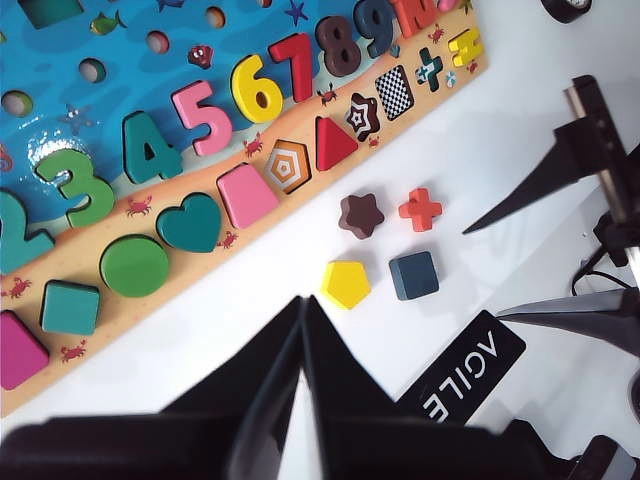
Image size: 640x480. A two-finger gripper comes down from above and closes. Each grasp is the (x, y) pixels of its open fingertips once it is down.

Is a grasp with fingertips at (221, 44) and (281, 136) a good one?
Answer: Yes

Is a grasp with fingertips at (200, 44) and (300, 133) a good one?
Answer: Yes

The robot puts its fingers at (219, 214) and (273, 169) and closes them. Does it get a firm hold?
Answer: No

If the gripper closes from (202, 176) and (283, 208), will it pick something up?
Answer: Yes

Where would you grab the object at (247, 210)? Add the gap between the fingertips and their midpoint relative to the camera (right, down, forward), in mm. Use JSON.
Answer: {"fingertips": [[237, 244], [245, 145]], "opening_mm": 63, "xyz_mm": [-55, -30, 289]}

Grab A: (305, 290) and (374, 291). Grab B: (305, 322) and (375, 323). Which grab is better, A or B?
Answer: A

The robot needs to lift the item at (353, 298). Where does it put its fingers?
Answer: [[338, 247], [342, 324]]

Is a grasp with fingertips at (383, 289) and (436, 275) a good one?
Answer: Yes

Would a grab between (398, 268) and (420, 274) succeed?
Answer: No

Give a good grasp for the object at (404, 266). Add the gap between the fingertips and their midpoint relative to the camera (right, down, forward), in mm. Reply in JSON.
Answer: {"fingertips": [[396, 235], [422, 315]], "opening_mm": 66, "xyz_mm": [65, 26, 355]}

